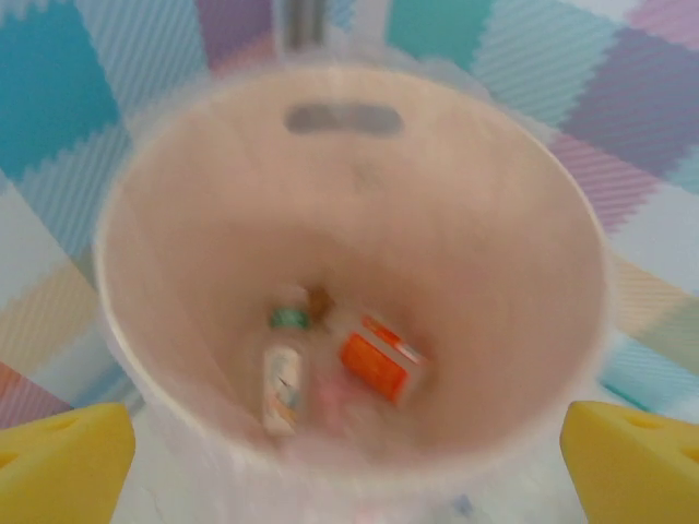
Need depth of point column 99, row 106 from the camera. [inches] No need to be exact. approx. 12 in
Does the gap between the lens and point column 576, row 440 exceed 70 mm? yes
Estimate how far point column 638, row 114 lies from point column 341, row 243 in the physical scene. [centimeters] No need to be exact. approx. 26 cm
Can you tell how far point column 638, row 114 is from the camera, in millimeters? approx. 311 mm
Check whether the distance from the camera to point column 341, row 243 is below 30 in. yes
